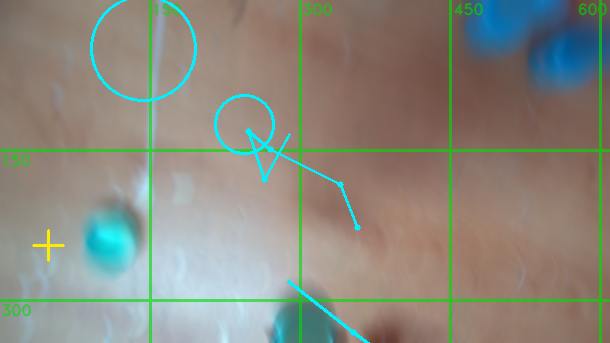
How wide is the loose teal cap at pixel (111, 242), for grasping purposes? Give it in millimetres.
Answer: 29 millimetres.
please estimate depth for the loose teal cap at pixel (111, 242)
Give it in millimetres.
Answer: 149 millimetres.
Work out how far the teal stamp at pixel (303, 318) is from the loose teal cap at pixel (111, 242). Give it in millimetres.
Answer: 120 millimetres.
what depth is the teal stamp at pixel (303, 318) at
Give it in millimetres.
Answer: 96 millimetres.
